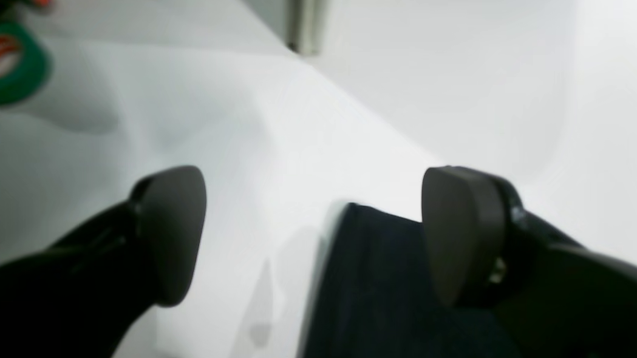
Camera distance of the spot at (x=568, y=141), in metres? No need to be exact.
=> 0.22 metres
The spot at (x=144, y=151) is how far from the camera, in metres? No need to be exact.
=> 0.23 metres
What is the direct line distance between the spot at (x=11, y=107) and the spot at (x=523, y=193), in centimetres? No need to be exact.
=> 36 centimetres
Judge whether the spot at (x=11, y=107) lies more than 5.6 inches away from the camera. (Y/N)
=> Y
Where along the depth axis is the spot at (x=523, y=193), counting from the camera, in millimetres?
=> 211 millimetres
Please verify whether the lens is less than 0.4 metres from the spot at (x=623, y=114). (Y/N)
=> Y
